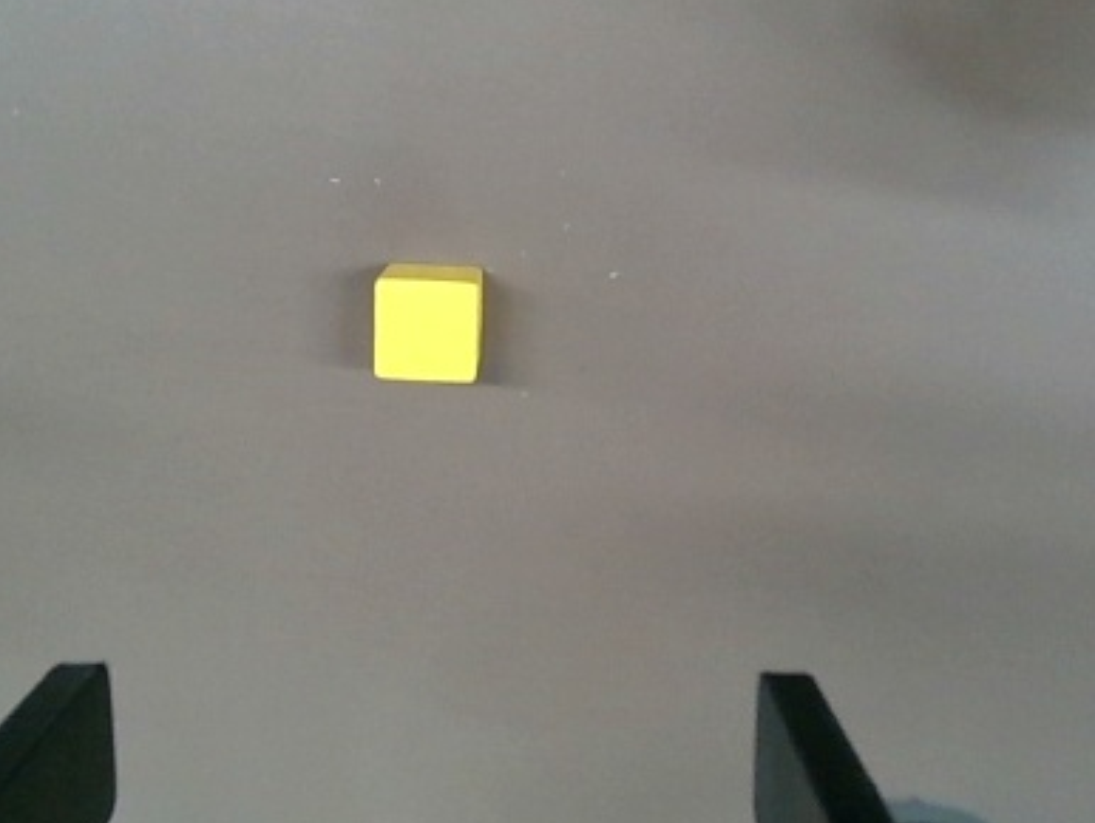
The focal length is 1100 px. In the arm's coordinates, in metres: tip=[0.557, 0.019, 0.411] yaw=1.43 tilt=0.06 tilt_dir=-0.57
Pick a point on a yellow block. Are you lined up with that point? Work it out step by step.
Yellow block: pixel (426, 307)
Spot straight below the gripper: (507, 283)
Offset right in the image ≈ -0.038 m
Offset up in the image ≈ -0.004 m
Image right, in the arm's axes = (cos(yaw), sin(yaw)) = (cos(1.43), sin(1.43)) = (0.140, 0.990)
Image up, in the arm's axes = (-sin(yaw), cos(yaw)) = (-0.990, 0.140)
Move = offset right * image right + offset up * image up = -0.038 * (0.140, 0.990) + (-0.004) * (-0.990, 0.140) = (-0.001, -0.038) m
New position = tip + move = (0.557, 0.019) + (-0.001, -0.038) = (0.556, -0.019) m
Length of the move = sqrt((-0.001)^2 + (-0.038)^2) = 0.038 m
Lined up (within 0.02 m)? 0.038 >= 0.02, so no
